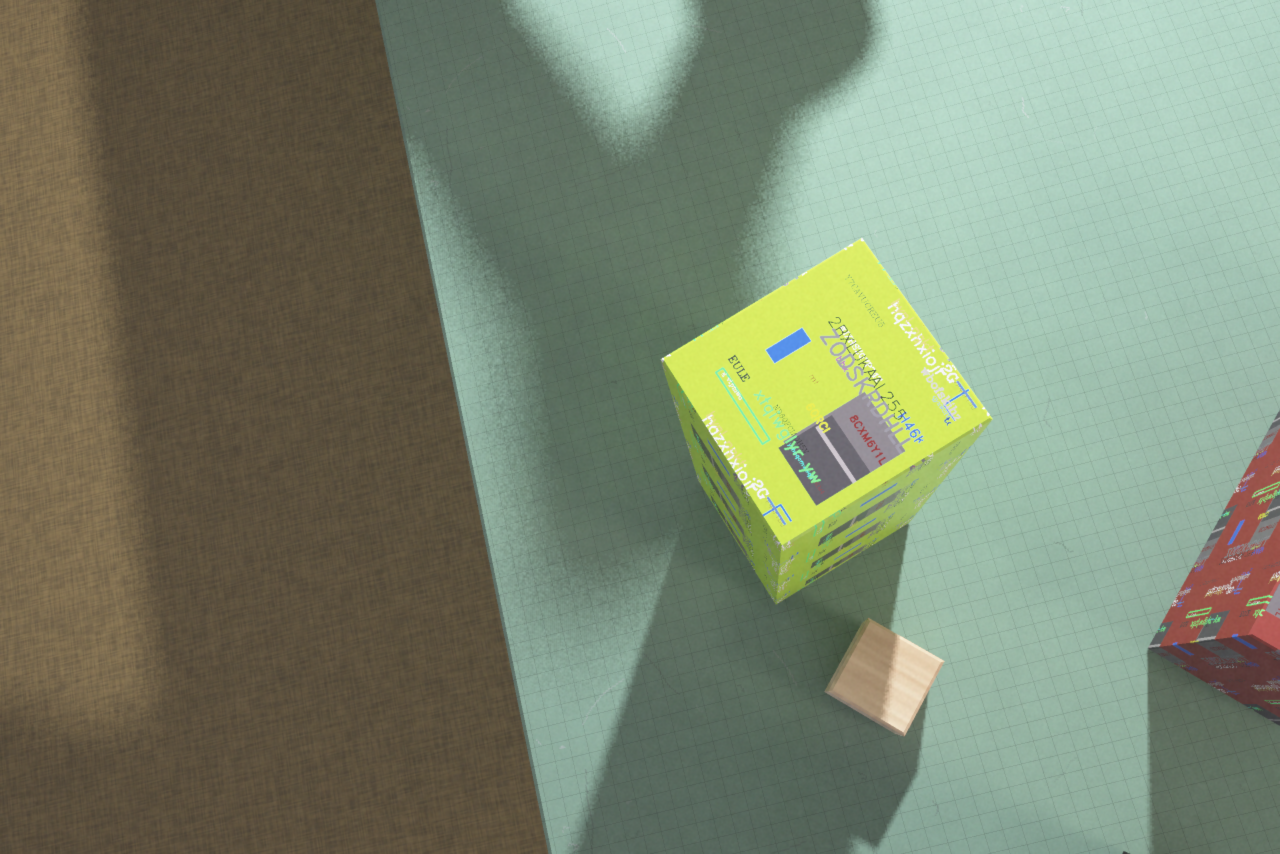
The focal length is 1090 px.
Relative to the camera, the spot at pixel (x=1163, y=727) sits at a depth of 47.7cm.
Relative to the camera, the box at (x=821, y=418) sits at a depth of 32.7cm.
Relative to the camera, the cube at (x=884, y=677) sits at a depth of 46.1cm.
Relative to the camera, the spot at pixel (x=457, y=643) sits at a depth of 116.3cm.
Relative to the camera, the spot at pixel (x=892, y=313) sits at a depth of 33.2cm.
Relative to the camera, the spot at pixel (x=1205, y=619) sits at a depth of 43.4cm.
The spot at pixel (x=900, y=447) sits 32.2cm from the camera.
